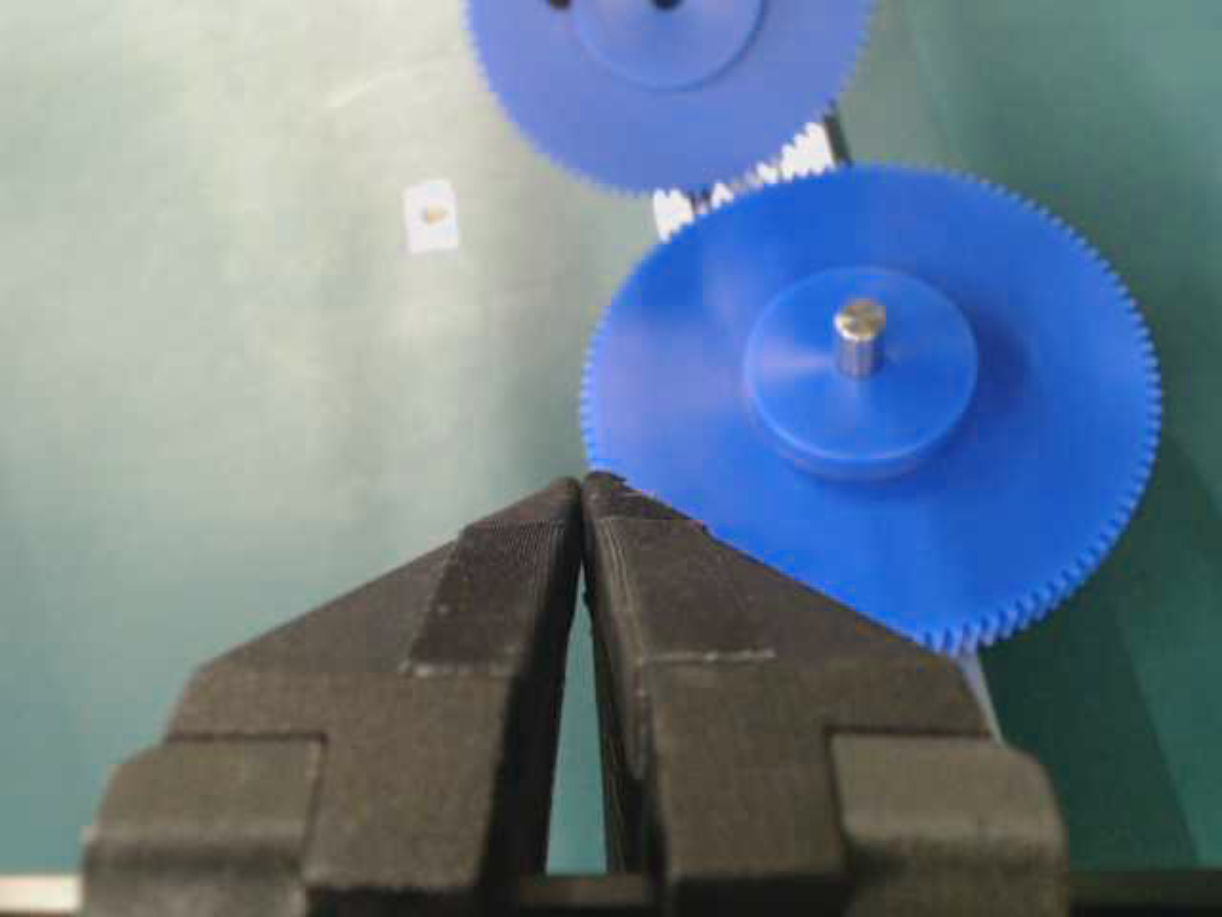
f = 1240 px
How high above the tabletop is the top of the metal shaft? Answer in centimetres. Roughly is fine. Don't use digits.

Eight centimetres

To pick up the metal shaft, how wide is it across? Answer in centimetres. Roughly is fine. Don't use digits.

One centimetre

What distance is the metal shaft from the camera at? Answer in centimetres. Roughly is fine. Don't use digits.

Thirty centimetres

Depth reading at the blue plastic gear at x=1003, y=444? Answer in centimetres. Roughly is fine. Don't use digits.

Thirty-one centimetres

